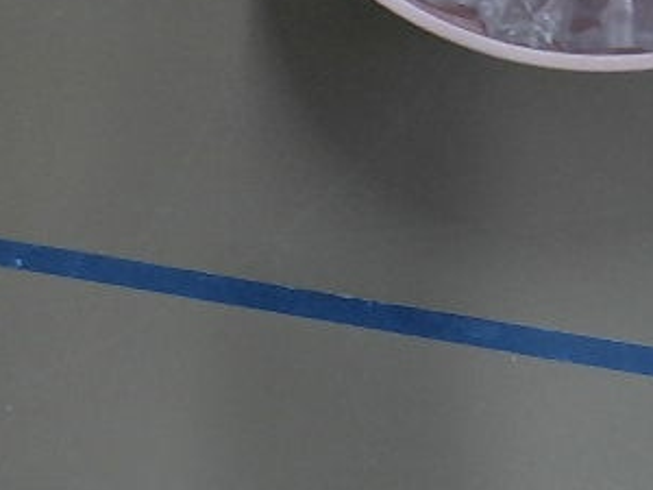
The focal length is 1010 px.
<question>Less than 30 cm from the camera: is that where the spot at (92, 170) is?
[1] Yes
[2] No</question>
<answer>2</answer>
<question>Give me the depth of the spot at (5, 353).
[1] 158 cm
[2] 38 cm
[3] 77 cm
[4] 323 cm</question>
<answer>2</answer>
<question>Please tell me the depth of the spot at (233, 464) as seen from the camera.
[1] 36 cm
[2] 56 cm
[3] 87 cm</question>
<answer>1</answer>
